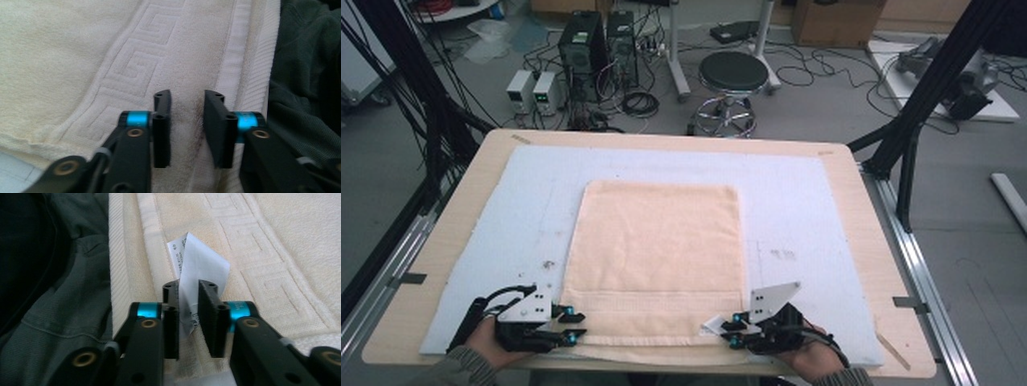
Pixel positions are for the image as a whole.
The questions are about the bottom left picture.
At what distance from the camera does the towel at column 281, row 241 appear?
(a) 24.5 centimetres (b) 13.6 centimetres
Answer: b
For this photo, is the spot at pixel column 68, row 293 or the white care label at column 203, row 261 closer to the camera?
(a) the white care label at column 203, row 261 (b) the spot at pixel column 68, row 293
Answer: a
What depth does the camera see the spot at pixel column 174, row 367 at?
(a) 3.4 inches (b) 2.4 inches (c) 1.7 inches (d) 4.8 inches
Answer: a
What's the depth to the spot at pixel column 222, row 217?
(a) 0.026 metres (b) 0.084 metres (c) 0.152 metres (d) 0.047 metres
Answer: c
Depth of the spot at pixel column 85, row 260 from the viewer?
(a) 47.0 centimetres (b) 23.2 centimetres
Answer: b
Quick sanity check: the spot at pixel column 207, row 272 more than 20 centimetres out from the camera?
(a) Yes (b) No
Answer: b
